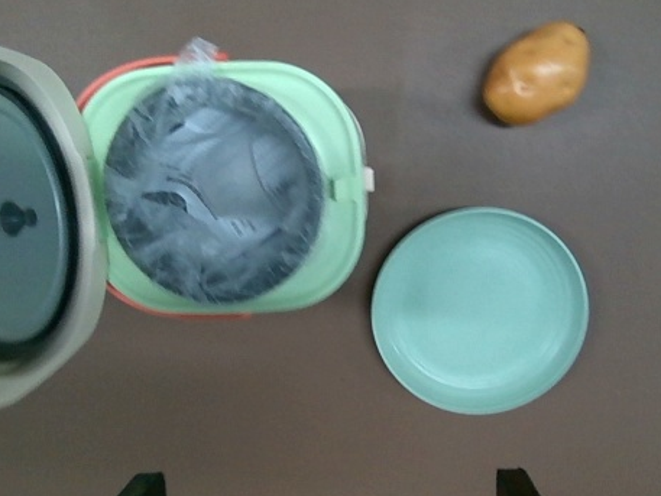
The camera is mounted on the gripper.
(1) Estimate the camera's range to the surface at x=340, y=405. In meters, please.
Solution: Roughly 0.559 m from the viewpoint.
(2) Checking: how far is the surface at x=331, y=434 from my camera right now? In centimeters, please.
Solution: 56.6 cm.
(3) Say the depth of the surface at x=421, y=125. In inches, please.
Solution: About 19.8 in.
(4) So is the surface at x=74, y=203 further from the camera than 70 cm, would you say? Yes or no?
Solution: no
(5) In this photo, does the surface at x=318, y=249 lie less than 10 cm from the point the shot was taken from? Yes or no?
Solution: no
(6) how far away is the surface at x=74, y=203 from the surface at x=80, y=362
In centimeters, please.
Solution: Approximately 29.6 cm.
